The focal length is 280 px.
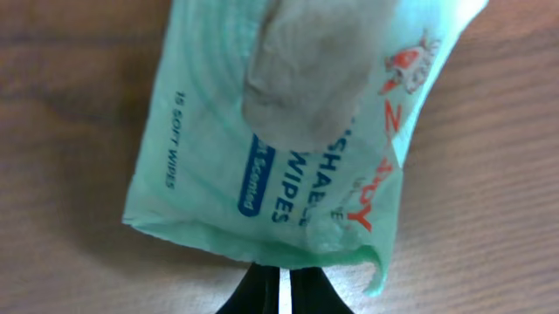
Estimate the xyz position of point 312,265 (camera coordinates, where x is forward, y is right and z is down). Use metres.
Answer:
(0.080, 0.009, 0.031)

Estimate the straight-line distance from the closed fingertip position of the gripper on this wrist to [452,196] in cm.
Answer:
6.3

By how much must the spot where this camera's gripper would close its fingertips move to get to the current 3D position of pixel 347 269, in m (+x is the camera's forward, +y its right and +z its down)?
(0.003, 0.024, 0.005)

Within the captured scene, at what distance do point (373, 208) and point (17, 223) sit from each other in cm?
10.6

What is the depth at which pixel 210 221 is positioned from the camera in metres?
0.08

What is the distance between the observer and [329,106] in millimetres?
74

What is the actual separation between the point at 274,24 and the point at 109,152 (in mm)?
58

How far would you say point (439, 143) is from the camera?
0.09 m

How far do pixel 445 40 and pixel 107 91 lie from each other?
0.09 metres

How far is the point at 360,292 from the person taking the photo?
0.10m

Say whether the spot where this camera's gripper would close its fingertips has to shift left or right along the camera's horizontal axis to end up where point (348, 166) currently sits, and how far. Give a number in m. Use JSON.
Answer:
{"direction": "right", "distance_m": 0.019}

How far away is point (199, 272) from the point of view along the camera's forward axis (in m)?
0.09

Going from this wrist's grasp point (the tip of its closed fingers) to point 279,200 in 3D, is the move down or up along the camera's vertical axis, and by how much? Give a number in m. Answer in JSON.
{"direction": "up", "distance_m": 0.022}

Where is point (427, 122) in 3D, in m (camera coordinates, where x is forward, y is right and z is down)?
(0.089, 0.046, -0.011)

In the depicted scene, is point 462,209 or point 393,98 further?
point 462,209

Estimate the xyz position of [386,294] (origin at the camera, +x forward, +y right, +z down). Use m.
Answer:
(0.104, 0.039, 0.051)

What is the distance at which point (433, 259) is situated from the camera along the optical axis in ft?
0.33

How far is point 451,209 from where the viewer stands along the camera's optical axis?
9.7cm

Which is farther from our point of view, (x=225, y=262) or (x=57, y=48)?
(x=225, y=262)

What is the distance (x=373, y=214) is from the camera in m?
0.09

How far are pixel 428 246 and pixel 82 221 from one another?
11.4 centimetres

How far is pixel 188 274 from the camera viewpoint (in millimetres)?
93

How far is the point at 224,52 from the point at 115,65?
0.096ft
